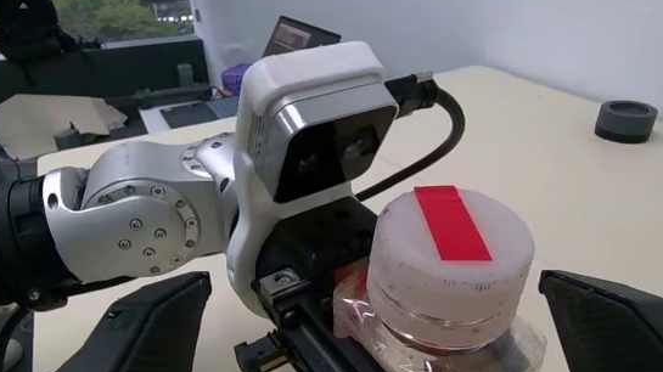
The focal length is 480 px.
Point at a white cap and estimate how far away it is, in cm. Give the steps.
Location: (422, 285)
Edge pixels: (373, 248), (524, 286)
Size in the image = sqrt((524 - 373)^2 + (286 - 248)^2) = 156 px
Physical size: about 3.3 cm
Distance = focal length * physical size / size in the image = 480 * 3.3 / 156 = 10.2 cm
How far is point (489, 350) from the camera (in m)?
0.116
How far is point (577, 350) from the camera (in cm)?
8.9
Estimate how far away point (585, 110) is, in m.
0.644
